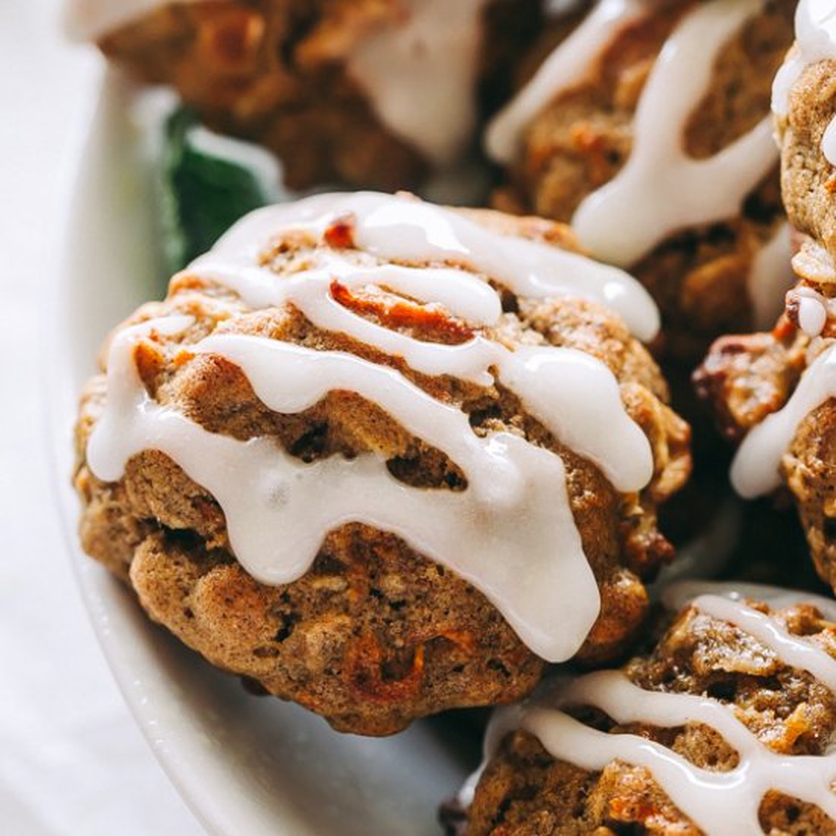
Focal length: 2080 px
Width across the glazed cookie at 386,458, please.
Roughly 6.2 centimeters.
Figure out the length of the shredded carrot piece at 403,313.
close to 1.5 centimeters
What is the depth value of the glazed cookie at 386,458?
Somewhere near 21.0 centimeters.
